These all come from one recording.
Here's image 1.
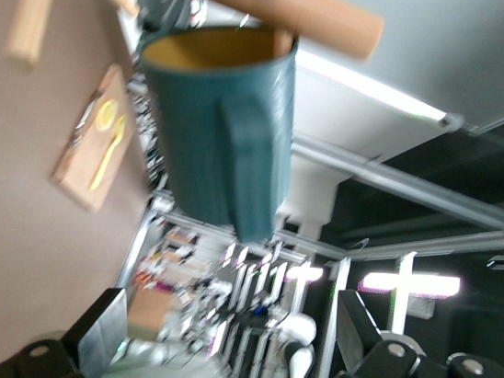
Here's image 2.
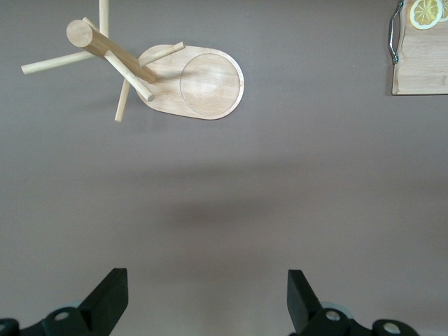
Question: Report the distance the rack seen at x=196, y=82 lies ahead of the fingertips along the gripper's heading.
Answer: 391 millimeters

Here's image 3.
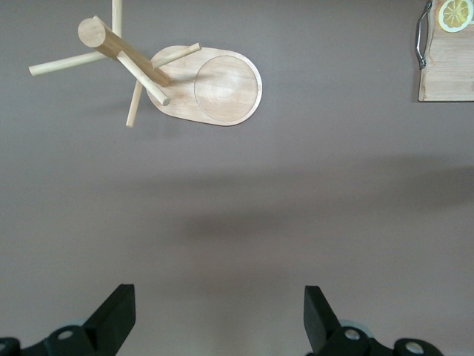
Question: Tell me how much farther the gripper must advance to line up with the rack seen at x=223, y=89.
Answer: 392 millimeters

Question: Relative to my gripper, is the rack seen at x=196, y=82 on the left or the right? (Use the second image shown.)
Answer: Left

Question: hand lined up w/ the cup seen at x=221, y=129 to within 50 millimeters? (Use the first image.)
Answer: No

